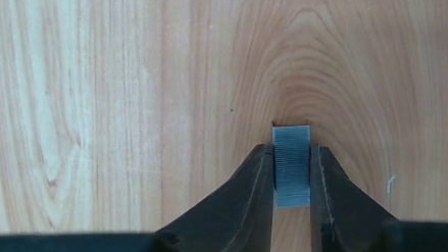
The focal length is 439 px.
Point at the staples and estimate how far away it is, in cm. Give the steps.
Location: (291, 152)
Edges: (291, 126), (291, 207)
Span in the image = 207 - 126 = 81 px
True span ≈ 2.8 cm
Depth = focal length * true span / span in the image = 439 * 2.8 / 81 = 15.2 cm
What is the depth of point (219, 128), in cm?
14.9
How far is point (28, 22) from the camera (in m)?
0.137
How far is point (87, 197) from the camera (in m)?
0.151
